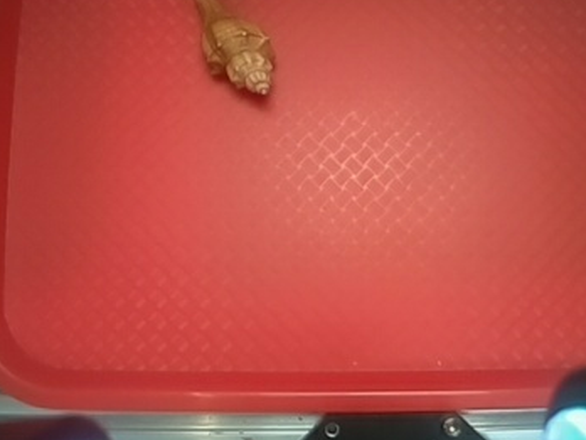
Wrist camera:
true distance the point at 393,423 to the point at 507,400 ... 61 mm.
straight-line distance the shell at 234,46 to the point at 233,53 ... 4 mm.
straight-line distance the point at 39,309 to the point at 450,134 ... 245 mm.
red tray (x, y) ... 339,262
